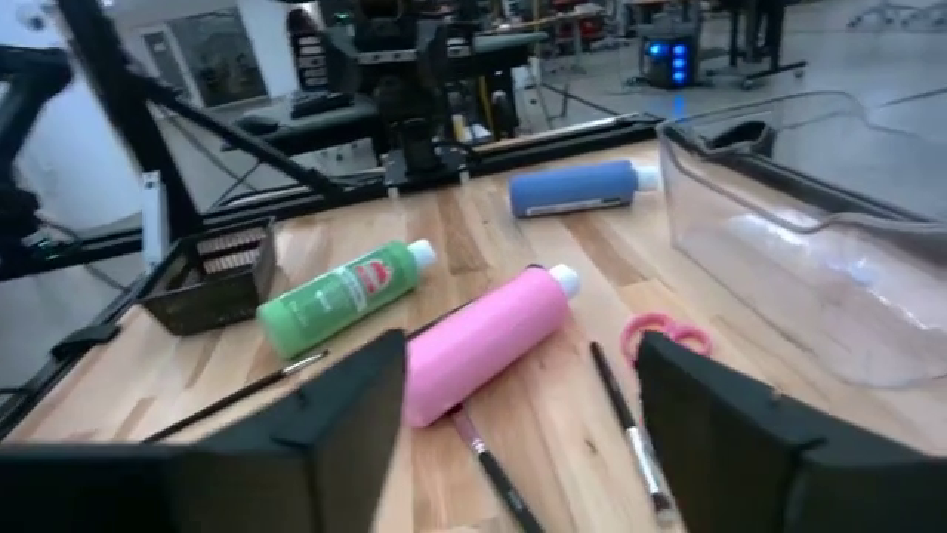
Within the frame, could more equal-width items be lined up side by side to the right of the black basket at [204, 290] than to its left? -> yes
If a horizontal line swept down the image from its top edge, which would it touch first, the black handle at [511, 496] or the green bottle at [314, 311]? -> the green bottle
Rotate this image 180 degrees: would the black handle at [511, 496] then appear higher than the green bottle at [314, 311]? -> yes
